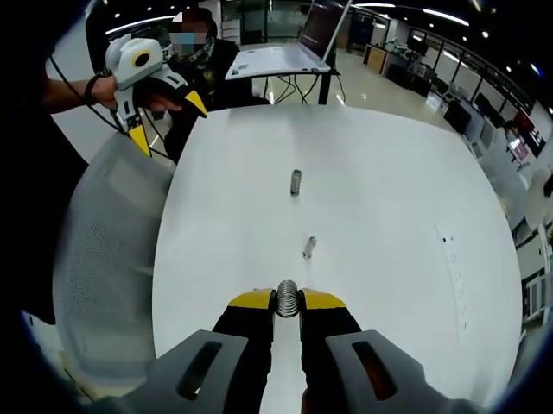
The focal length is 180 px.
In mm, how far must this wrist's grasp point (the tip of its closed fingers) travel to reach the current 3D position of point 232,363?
87

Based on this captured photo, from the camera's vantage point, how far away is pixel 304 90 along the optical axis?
7.058 feet

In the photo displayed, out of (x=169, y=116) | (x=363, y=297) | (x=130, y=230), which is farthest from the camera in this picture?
(x=169, y=116)

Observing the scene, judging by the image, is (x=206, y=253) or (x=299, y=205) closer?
(x=206, y=253)

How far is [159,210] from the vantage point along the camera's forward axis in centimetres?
32.0

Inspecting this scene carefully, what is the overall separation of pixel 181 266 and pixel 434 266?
45.7 cm

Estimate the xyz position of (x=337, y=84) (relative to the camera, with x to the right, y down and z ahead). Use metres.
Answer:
(0.903, -2.133, 2.443)

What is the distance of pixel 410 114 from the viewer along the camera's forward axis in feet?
7.068

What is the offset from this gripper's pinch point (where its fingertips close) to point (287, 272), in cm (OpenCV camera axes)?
(0.1, 2.9, 13.1)

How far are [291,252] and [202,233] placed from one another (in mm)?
150

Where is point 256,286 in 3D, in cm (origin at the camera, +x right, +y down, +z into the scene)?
(-3.9, 10.9, 24.5)

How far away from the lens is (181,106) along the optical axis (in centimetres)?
21.8

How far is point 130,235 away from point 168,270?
0.376 ft

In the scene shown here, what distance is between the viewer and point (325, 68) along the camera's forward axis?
34.3 centimetres

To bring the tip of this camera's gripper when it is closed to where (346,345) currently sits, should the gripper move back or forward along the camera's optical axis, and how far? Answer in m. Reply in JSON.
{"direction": "back", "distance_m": 0.076}

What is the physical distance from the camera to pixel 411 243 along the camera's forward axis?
0.280m

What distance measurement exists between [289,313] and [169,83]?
309mm

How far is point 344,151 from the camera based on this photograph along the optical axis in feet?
1.289

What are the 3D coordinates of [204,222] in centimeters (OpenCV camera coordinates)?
(-13.6, 2.1, 29.3)

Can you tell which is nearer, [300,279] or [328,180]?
[300,279]

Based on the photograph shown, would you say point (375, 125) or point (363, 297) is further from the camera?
point (375, 125)

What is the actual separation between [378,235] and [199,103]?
356 mm

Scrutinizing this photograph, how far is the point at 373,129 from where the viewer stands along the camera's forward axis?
1.493 ft

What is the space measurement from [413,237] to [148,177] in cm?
54.1

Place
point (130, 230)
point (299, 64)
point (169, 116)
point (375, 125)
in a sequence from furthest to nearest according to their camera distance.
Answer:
point (169, 116), point (375, 125), point (299, 64), point (130, 230)

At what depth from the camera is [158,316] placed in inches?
8.07

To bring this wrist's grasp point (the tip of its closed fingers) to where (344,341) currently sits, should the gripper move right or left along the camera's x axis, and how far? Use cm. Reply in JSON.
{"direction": "right", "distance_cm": 1.8}
